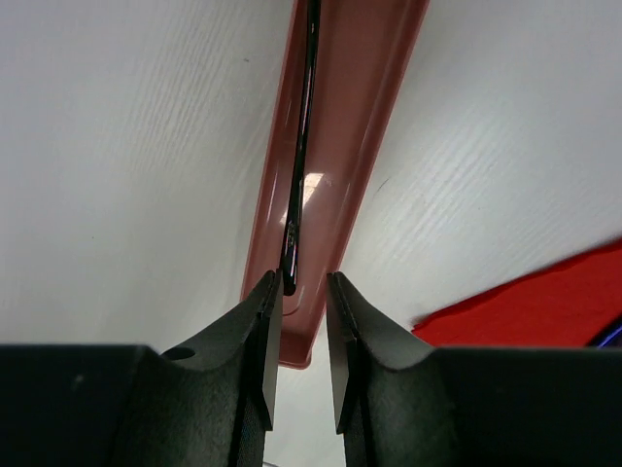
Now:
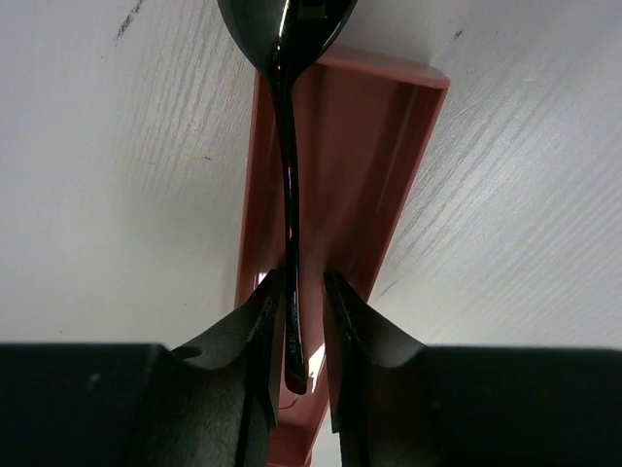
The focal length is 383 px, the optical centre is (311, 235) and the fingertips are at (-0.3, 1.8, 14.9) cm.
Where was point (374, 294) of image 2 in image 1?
[366, 199]
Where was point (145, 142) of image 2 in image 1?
[197, 44]
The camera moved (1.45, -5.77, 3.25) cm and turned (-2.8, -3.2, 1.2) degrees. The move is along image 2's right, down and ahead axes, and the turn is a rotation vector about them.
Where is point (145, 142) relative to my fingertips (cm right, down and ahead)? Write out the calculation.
Match in image 1: (197, 44)
Lens distortion: small
Corrected for the turn = (197, 44) rotated by (2.8, 3.2, -1.2) degrees = (213, 25)
Parallax in y = 25 - 142 = -117 px
Pixels from centre = 25 - 235 = -210 px
Depth = (focal length × move down - pixels from centre × move ahead) / parallax = (383 × (-5.77) - (-210) × 3.25) / (-117) = (-2209.91 - (-682.5)) / (-117) = -1527.41 / (-117) = 13.1 cm
Right of the camera = (x - centre x) × depth / focal length = (145 - 311) × 13.1 / 383 = -5.7 cm
Down from the camera = (y - centre y) × depth / focal length = (142 - 235) × 13.1 / 383 = -3.2 cm
From the fingertips = (right, down, depth) - fingertips = (-5.7, -3.2, 13.1) - (-0.3, 1.8, 14.9) = (-5.4, -5.0, -1.8) cm
Between the fingers? no
